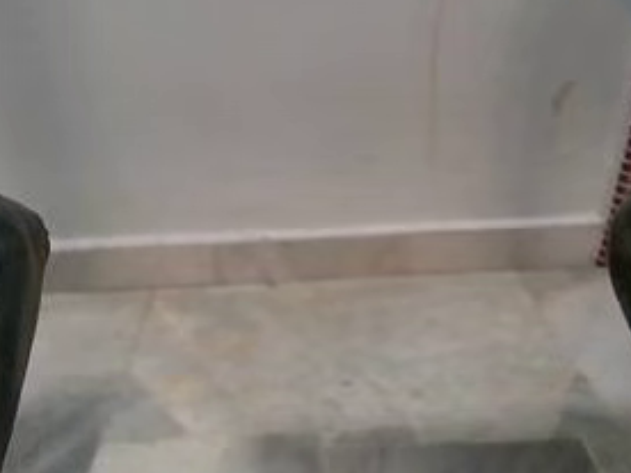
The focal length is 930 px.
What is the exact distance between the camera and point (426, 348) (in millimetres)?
1283

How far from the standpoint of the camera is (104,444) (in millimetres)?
1144

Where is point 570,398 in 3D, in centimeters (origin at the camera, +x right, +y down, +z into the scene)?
(32.1, 20.4, 121.6)

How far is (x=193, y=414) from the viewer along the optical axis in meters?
1.183

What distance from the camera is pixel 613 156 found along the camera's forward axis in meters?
1.337

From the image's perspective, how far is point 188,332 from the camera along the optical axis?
129.8 cm

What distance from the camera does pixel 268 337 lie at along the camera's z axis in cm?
129.7

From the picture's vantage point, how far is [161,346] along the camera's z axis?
127.7 centimetres

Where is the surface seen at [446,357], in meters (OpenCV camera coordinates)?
(0.174, 0.160, 1.272)

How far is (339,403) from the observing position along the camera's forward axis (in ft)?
3.942

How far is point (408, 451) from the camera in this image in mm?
1144
